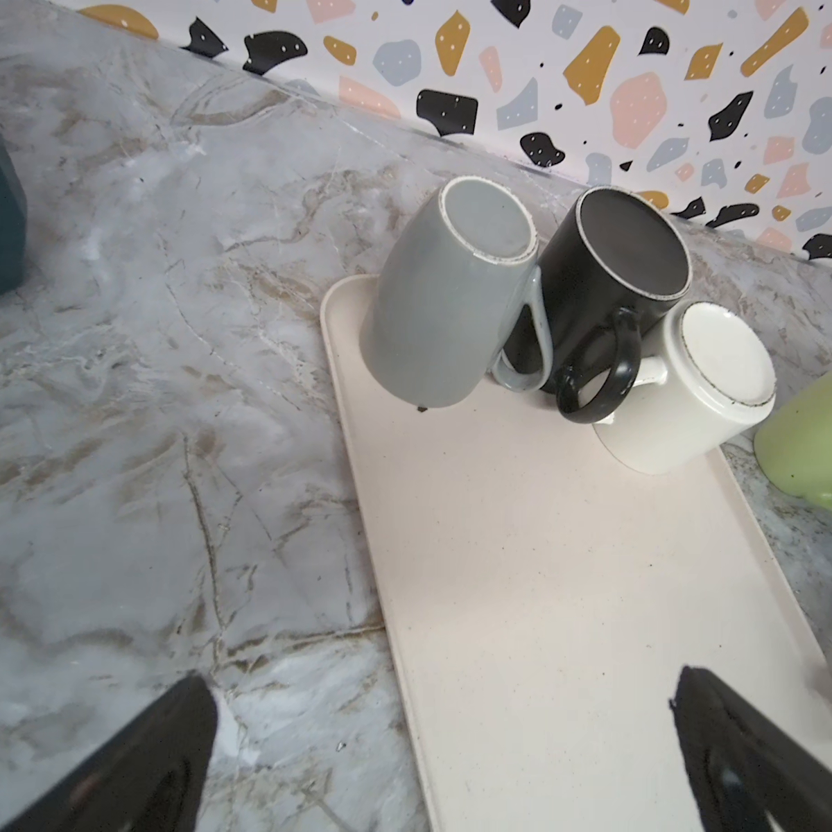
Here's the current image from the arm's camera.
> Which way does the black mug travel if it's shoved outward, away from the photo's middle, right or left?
right
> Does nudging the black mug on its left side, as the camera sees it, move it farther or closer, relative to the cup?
farther
